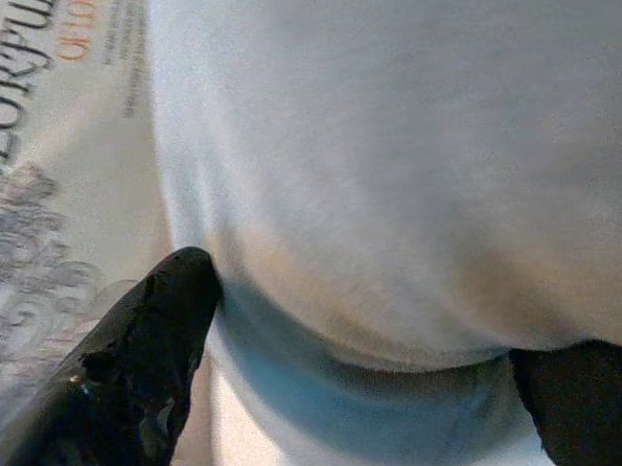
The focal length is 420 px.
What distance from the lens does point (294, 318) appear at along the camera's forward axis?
0.085 m

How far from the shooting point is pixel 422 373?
0.268ft

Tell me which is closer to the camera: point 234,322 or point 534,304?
point 534,304

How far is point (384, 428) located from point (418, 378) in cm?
1.5

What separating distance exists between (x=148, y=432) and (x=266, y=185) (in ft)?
0.146

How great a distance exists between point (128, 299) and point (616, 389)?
0.263 ft

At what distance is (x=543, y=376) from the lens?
0.074m

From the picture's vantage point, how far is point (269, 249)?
8.1 centimetres

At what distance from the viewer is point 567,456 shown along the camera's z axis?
0.070 meters

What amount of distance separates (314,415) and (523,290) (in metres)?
0.055

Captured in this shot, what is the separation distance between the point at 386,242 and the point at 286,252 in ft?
0.070

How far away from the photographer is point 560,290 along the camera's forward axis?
60mm

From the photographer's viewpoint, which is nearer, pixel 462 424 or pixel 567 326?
pixel 567 326

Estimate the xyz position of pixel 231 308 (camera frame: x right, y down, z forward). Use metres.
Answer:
(-0.018, 0.017, 0.095)

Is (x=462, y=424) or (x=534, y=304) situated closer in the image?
(x=534, y=304)

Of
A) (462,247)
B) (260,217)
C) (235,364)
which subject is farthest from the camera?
(235,364)

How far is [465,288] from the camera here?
6.3 centimetres

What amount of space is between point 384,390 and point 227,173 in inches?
2.14

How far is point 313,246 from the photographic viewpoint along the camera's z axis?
0.073 metres

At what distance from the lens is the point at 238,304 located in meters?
0.093

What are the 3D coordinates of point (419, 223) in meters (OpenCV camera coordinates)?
(0.016, -0.001, 0.061)

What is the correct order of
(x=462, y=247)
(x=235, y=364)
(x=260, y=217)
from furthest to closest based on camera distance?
(x=235, y=364) > (x=260, y=217) > (x=462, y=247)

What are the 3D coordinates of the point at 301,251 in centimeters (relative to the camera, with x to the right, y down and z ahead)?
(-0.2, 0.3, 7.5)
